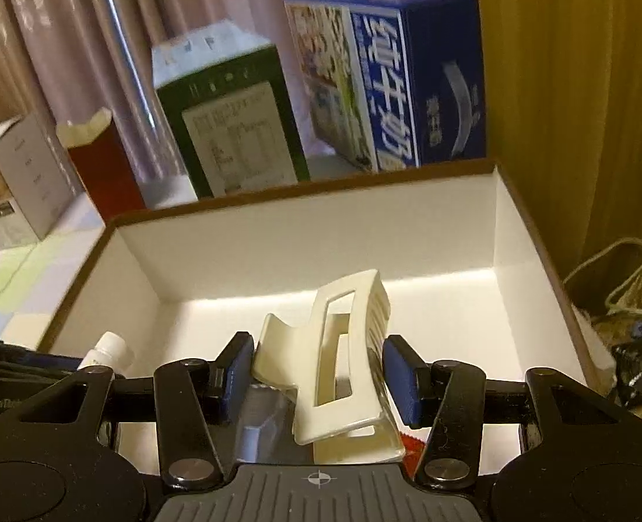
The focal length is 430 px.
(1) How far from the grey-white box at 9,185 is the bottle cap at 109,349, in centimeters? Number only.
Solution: 49
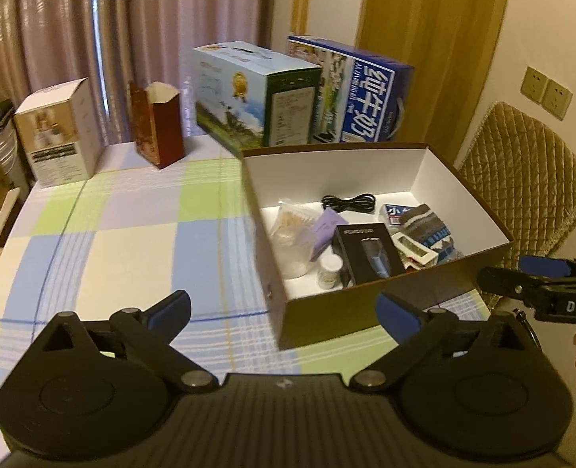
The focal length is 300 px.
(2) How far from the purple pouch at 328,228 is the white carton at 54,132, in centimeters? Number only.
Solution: 53
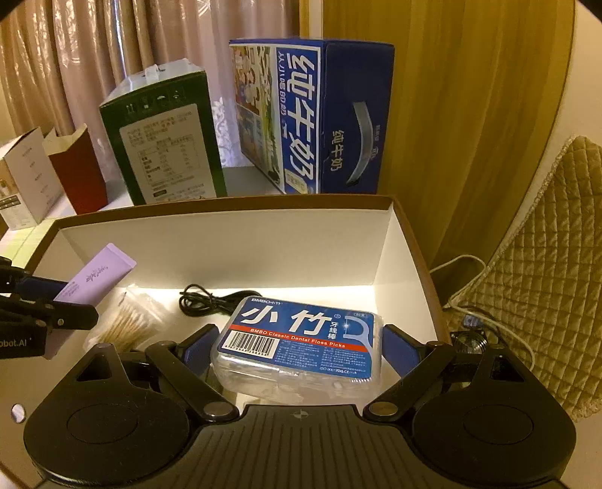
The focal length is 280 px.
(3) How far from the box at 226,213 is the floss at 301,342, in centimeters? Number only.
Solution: 14
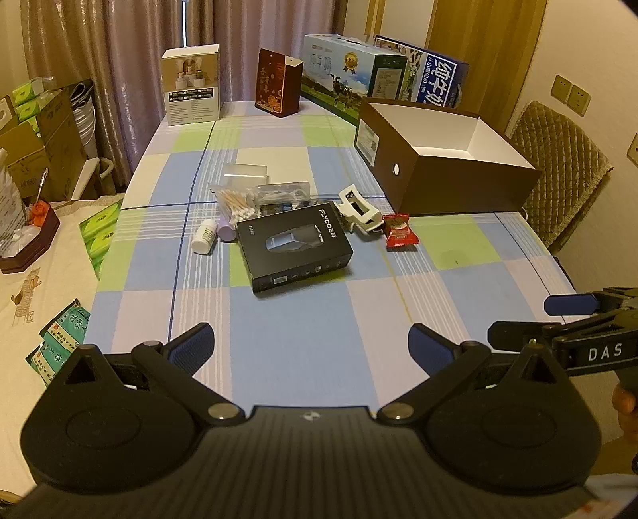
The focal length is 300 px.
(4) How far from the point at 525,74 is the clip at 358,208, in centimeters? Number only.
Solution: 106
